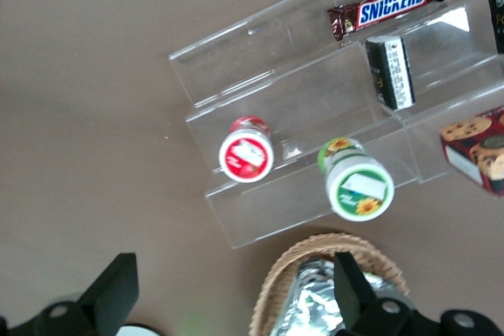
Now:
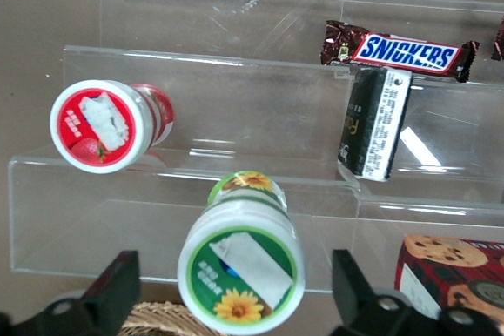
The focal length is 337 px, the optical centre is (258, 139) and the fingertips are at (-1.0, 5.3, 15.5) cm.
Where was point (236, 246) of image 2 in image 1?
[353, 181]
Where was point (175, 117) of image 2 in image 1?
[267, 126]
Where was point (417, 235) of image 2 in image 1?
[447, 125]
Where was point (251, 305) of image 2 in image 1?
[372, 203]
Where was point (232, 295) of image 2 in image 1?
[362, 202]
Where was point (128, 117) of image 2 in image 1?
[259, 145]
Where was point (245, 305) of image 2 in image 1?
[369, 204]
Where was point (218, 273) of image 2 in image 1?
[351, 196]
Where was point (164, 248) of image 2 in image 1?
[306, 201]
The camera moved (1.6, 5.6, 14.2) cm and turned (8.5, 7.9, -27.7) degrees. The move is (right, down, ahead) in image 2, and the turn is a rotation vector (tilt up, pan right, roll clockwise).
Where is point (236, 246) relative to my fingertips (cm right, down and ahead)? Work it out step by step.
Match in image 1: (353, 181)
Lens distortion: small
Without the rotation = (353, 181) rotated by (-8.5, -7.9, 27.7) degrees = (266, 259)
Shift in x = 266 - 236 = 30 px
Pixels from centre = 266 - 258 = 8 px
Depth = (focal length * move right - pixels from centre * move ahead) / shift = (337 * 1.6 - 8 * 14.2) / 30 = (539.2 - 113.6) / 30 = 425.6 / 30 = 14.2 cm
Right of the camera = (x - centre x) * depth / focal length = (236 - 258) * 14.2 / 337 = -0.9 cm
Down from the camera = (y - centre y) * depth / focal length = (246 - 139) * 14.2 / 337 = 4.5 cm
Offset = (right, down, depth) - fingertips = (-0.9, 4.5, 14.2) - (-1.0, 5.3, 15.5) = (0.1, -0.8, -1.3) cm
Would closing now pinch that exact spot? yes
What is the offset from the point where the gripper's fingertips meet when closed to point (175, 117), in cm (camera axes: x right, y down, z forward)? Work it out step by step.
Match in image 1: (267, 126)
Lens distortion: small
Without the rotation = (267, 126) rotated by (-8.5, -7.9, 27.7) degrees = (215, 169)
Shift in y = 169 - 117 = 52 px
Pixels from centre = 169 - 139 = 30 px
Depth = (focal length * move down - pixels from centre * move ahead) / shift = (337 * 5.6 - 30 * 14.2) / 52 = (1887.2 - 426) / 52 = 1461.2 / 52 = 28.1 cm
Right of the camera = (x - centre x) * depth / focal length = (175 - 258) * 28.1 / 337 = -6.9 cm
Down from the camera = (y - centre y) * depth / focal length = (117 - 139) * 28.1 / 337 = -1.8 cm
Offset = (right, down, depth) - fingertips = (-6.9, -1.8, 28.1) - (-1.0, 5.3, 15.5) = (-5.9, -7.1, 12.6) cm
Would closing now pinch that exact spot? no
